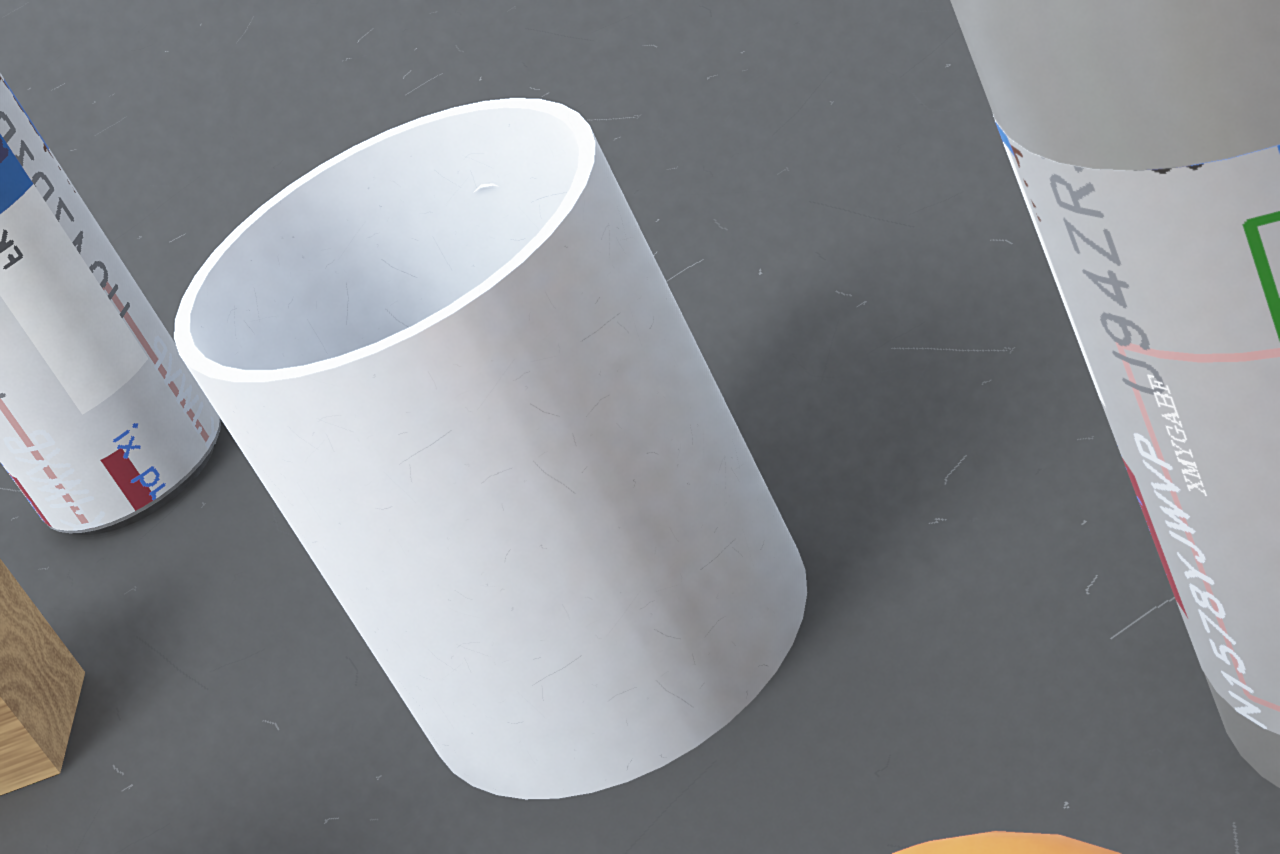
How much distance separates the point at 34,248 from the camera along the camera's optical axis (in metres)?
0.536

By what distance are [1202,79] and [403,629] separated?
0.631ft

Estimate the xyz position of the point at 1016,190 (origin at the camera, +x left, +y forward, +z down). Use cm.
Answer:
(-8.8, 52.8, -5.5)

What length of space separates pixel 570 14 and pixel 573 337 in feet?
1.175

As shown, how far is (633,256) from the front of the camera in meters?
0.396

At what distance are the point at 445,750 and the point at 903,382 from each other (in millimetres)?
128

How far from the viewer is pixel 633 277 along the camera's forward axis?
0.394m

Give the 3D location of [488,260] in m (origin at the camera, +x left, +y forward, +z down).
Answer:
(0.030, 0.449, -0.033)

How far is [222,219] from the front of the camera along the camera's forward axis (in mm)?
705

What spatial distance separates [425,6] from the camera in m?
0.778

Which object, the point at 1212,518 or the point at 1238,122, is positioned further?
the point at 1212,518

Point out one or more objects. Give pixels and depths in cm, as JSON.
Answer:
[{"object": "mug", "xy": [501, 447], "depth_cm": 38.0}]

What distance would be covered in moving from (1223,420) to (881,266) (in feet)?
0.741

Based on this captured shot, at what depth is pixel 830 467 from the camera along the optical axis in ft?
1.549

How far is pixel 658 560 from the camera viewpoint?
1.322ft

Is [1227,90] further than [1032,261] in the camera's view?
No

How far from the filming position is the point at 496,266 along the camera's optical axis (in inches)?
17.70

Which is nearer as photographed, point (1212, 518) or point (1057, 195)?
point (1057, 195)
